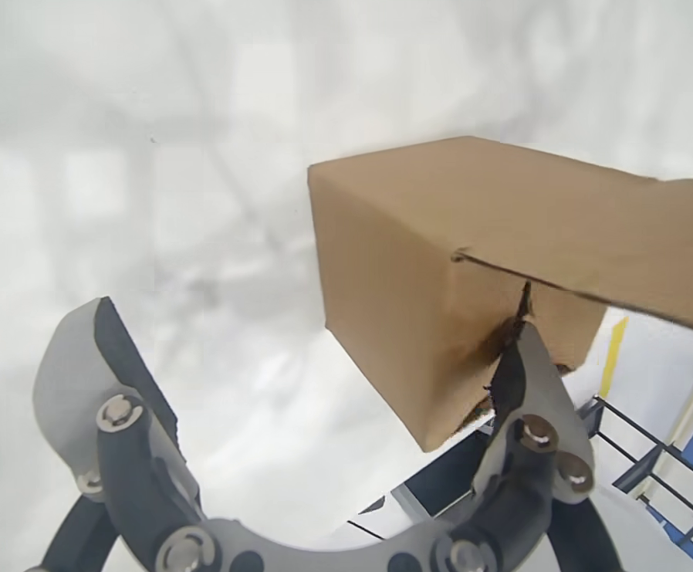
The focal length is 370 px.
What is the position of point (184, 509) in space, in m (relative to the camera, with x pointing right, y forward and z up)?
(-0.031, 0.066, -0.043)

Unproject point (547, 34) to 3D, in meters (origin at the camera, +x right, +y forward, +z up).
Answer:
(0.090, 0.169, 0.113)

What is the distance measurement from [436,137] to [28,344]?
18.1 centimetres

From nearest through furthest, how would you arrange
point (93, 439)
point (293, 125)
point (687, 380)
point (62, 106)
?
1. point (93, 439)
2. point (62, 106)
3. point (293, 125)
4. point (687, 380)

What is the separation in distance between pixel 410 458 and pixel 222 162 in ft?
0.90

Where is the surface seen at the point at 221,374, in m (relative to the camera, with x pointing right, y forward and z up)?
(-0.059, 0.169, -0.041)

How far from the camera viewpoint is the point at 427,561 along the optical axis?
2.20 inches

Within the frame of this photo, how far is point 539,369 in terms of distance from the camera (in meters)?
0.10

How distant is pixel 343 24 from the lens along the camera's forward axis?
12.8cm

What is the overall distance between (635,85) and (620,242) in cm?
20.3

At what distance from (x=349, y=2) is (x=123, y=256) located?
11.6 cm

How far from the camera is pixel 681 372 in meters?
2.68

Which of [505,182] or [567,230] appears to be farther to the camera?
[505,182]

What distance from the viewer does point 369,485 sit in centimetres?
29.3

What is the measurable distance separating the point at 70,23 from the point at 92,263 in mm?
70

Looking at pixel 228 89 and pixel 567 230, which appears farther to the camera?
pixel 228 89

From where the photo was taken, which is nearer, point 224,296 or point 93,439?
point 93,439

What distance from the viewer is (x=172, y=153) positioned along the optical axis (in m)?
0.12

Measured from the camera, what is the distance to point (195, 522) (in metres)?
0.06

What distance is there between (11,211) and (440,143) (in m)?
0.16

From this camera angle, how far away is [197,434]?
0.18 metres

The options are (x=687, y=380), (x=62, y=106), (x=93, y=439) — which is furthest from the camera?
(x=687, y=380)

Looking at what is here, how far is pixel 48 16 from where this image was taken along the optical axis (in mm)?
91
